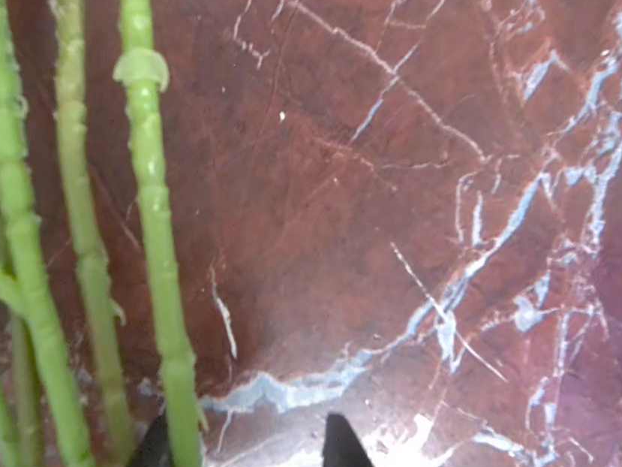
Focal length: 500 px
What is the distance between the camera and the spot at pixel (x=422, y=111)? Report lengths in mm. 133 mm
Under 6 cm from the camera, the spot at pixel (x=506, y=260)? No
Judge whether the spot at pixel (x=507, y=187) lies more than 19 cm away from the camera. No
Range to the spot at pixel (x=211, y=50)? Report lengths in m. 0.115 m
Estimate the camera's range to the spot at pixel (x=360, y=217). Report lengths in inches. 5.1 in
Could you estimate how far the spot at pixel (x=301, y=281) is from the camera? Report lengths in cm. 12.6 cm
